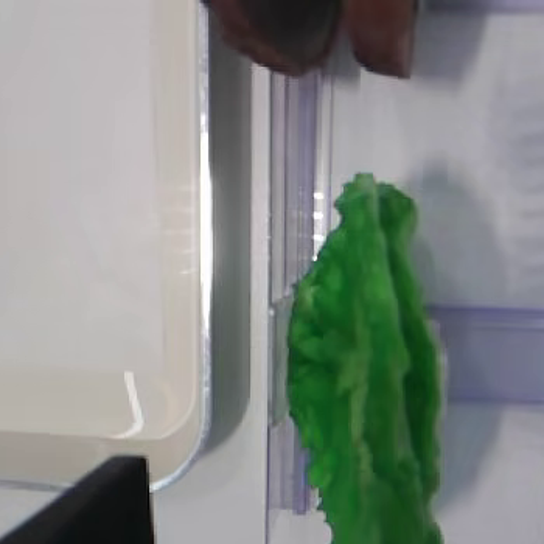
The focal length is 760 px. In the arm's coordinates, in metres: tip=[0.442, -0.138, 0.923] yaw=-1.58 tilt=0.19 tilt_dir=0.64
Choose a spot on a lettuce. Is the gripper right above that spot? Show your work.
Lettuce: at (364, 384)
Where the gripper would land: (361, 463)
Gap right in the picture: about 0.000 m
Gap up in the picture: about 0.015 m
Picture right, in the arm's axes = (cos(yaw), sin(yaw)) = (cos(-1.58), sin(-1.58)) = (-0.009, -1.000)
Picture up, in the arm's axes = (-sin(yaw), cos(yaw)) = (1.000, -0.009)
Move = gap right * picture right + gap up * picture up = 0.000 * (-0.009, -1.000) + 0.015 * (1.000, -0.009) = (0.015, 0.000) m
Target = tip + move = (0.442, -0.138) + (0.015, 0.000) = (0.457, -0.138) m
Length of the move = sqrt(0.015^2 + 0.000^2) = 0.015 m
Lined up (within 0.02 m)? 0.015 < 0.02, so yes
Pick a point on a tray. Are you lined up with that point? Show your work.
Tray: at (39, 350)
Where the gripper would land: (361, 463)
Gap right in the picture: about -0.127 m
Gap up in the picture: about -0.010 m (measured parallel to the ground, though from here the point appears above the landing spot)
Picture right, in the arm's axes = (cos(yaw), sin(yaw)) = (cos(-1.58), sin(-1.58)) = (-0.009, -1.000)
Picture up, in the arm's axes = (-sin(yaw), cos(yaw)) = (1.000, -0.009)
Move = gap right * picture right + gap up * picture up = -0.127 * (-0.009, -1.000) + (-0.010) * (1.000, -0.009) = (-0.009, 0.127) m
Target = tip + move = (0.442, -0.138) + (-0.009, 0.127) = (0.433, -0.011) m
Length of the move = sqrt((-0.009)^2 + 0.127^2) = 0.127 m
Lined up (within 0.02 m)? 0.127 >= 0.02, so no
